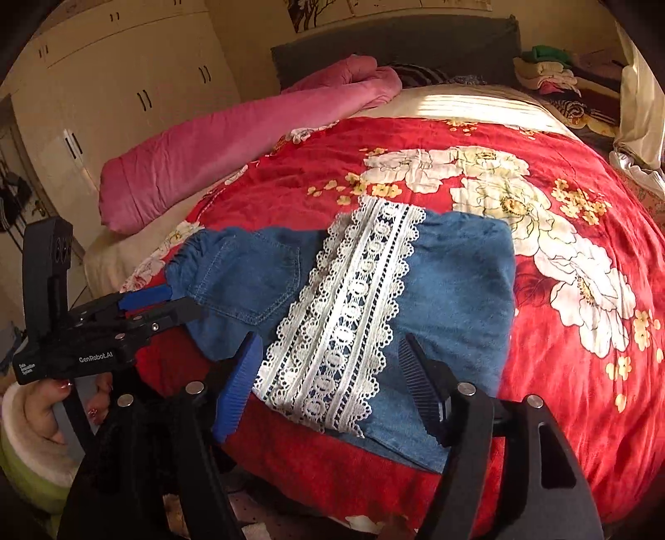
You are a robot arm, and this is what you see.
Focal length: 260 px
The estimated depth of the spot at column 224, row 286 from the camera is 10 inches.
Seen from the camera, the spot at column 386, row 89 lies at a depth of 37 inches.
In this image, the depth of the spot at column 412, row 297 is roughly 7 inches.
Taking depth into account, the spot at column 393, row 412 and the spot at column 358, row 419 are 1 inch apart.
In this photo, of the spot at column 290, row 207 and the spot at column 225, row 419, the more distant one is the spot at column 290, row 207.
